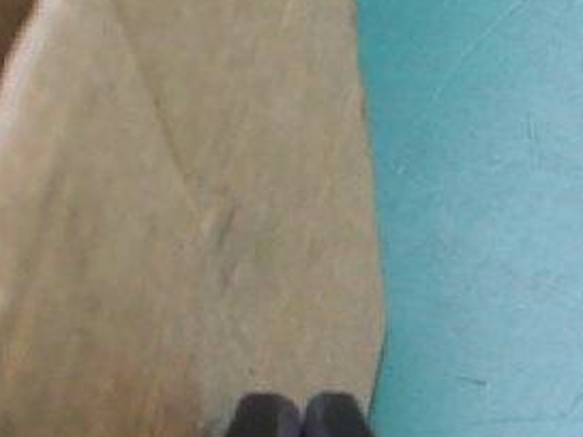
**Say the depth of the spot at pixel [386, 208].**
about 264 mm

**Estimate how far from the lens the spot at pixel [404, 88] is.**
about 275 mm

**The spot at pixel [566, 155] to the spot at pixel [386, 208], how far?**
about 46 mm

**How far off is the spot at pixel [487, 54] from whoever took this picture?**
about 274 mm

**What distance is the spot at pixel [560, 170] from the camera at?**
about 259 mm

**please estimate depth for the spot at pixel [566, 155]**
about 260 mm

**Looking at this photo, what's the depth of the spot at pixel [464, 358]?**
about 247 mm

